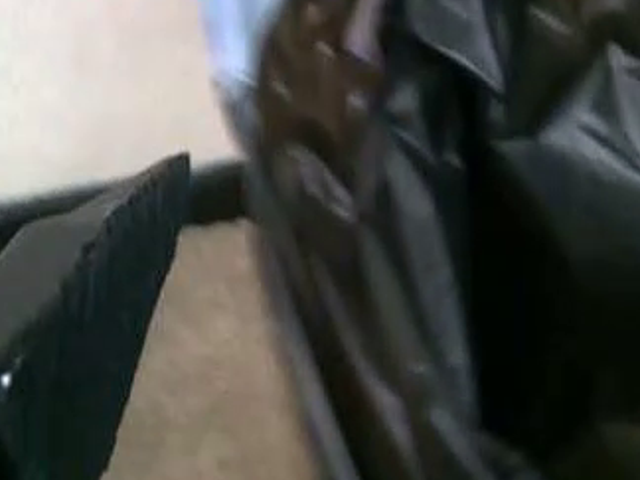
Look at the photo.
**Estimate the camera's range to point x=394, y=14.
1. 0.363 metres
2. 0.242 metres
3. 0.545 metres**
2

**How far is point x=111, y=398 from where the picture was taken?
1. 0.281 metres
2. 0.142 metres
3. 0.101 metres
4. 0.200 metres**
3

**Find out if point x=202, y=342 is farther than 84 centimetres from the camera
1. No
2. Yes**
1

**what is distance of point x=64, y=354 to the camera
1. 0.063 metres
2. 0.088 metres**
2

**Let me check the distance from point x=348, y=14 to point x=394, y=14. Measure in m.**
0.018 metres

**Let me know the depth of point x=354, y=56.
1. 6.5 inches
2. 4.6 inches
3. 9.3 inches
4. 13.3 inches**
3

